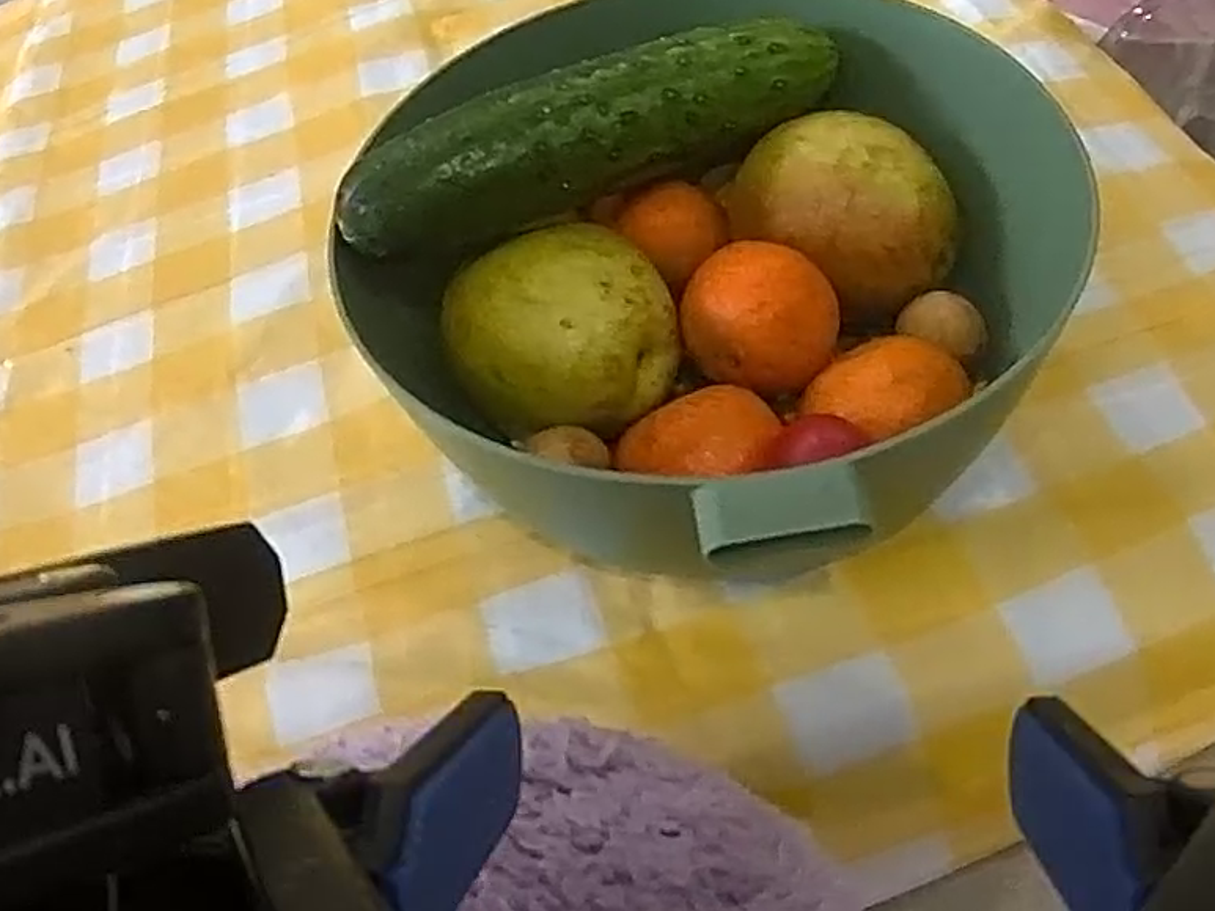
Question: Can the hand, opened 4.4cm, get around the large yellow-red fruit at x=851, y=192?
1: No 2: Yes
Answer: 1: No

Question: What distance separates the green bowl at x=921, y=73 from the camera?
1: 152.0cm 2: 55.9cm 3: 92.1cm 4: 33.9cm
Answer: 4: 33.9cm

